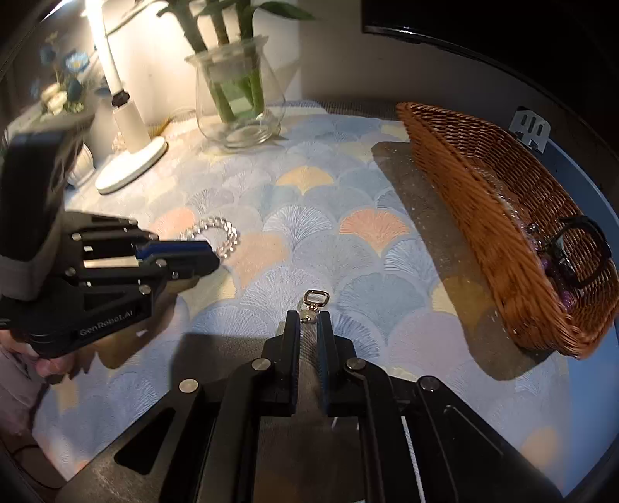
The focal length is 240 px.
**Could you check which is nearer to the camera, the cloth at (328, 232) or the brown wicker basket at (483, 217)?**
The brown wicker basket.

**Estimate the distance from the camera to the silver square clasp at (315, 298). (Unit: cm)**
15.4 centimeters.

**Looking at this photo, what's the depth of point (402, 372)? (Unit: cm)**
12.2 centimeters.

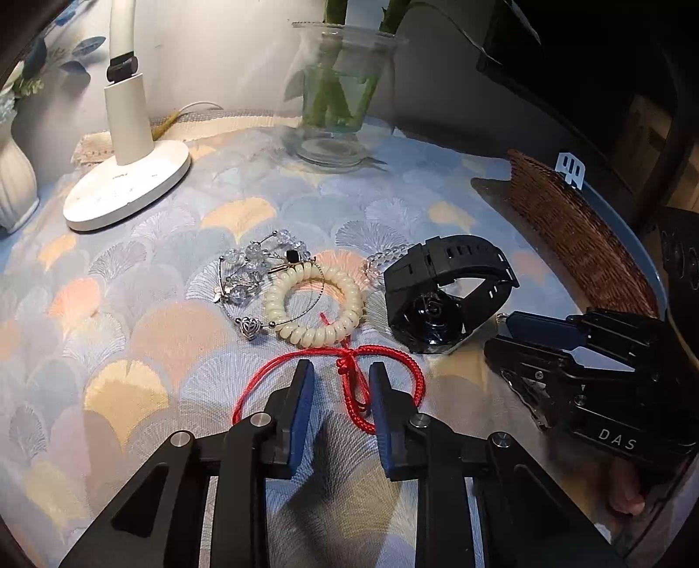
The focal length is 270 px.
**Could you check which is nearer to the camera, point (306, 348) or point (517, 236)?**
Point (306, 348).

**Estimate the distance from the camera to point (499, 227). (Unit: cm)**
25.4 centimeters.

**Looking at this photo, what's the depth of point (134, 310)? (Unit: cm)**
12.9 centimeters.

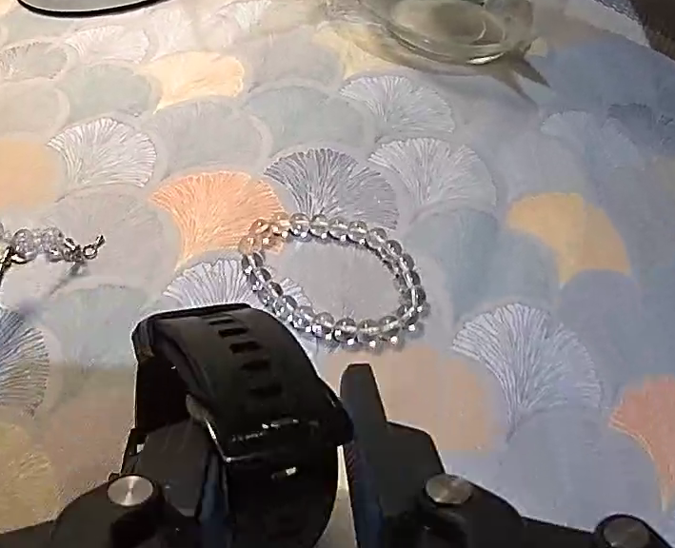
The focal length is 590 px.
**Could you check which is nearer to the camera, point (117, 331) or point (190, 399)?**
Point (190, 399).

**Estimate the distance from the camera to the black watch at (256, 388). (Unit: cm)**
10.2 centimeters.

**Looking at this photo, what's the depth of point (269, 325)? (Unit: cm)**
11.8 centimeters.

